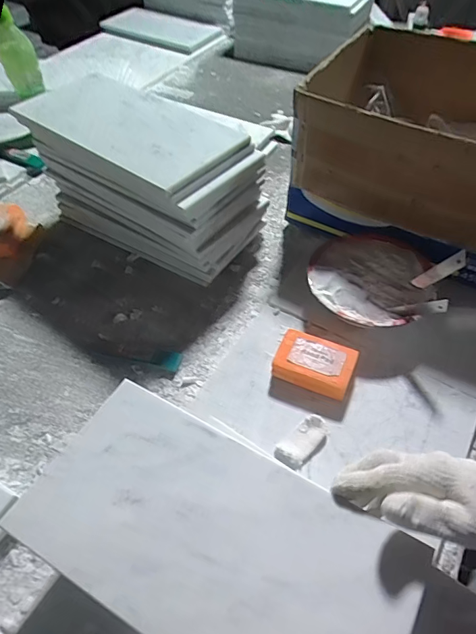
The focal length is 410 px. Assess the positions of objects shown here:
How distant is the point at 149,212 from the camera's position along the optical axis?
568 millimetres

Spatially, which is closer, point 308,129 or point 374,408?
point 374,408

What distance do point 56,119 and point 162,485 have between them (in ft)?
1.66

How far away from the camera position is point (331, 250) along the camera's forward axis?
1.916 feet

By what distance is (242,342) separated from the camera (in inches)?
21.62

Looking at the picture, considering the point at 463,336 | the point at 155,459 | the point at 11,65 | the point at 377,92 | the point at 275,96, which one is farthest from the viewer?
the point at 275,96

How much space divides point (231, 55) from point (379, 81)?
689 millimetres

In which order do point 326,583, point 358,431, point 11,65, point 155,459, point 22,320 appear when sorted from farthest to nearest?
point 11,65, point 22,320, point 358,431, point 155,459, point 326,583

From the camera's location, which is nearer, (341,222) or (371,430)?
(371,430)

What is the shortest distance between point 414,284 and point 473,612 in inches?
14.35

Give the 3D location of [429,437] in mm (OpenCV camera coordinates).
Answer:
(219, 138, 448)

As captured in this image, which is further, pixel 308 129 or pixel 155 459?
pixel 308 129

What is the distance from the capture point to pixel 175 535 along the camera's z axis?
310 mm

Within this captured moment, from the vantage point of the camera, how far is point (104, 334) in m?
0.58

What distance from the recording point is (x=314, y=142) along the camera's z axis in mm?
560

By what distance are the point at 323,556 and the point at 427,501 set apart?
88 millimetres

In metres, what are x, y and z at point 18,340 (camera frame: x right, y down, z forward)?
(-0.295, 0.035, 0.583)

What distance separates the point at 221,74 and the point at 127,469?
1.10m

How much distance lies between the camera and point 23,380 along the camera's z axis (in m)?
0.54

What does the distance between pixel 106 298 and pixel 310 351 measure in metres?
0.32

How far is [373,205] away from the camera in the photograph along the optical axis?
571 mm

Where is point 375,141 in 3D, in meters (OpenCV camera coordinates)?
(0.167, -0.209, 0.502)

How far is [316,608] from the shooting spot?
0.908 feet
